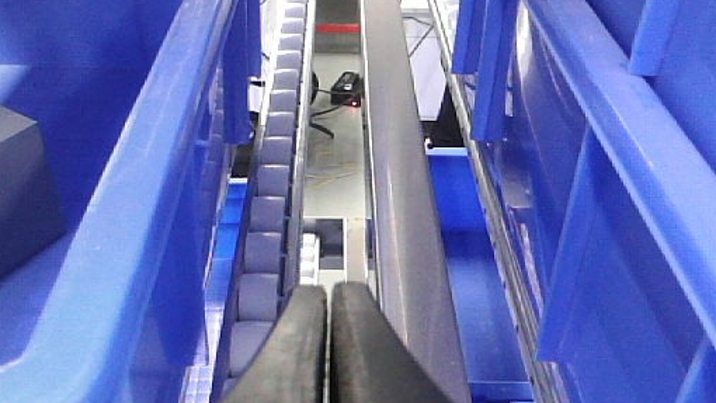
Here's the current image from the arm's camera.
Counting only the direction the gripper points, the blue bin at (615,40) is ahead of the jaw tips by 17.6 centimetres.
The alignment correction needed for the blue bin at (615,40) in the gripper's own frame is 11.8 centimetres right and 1.5 centimetres up.
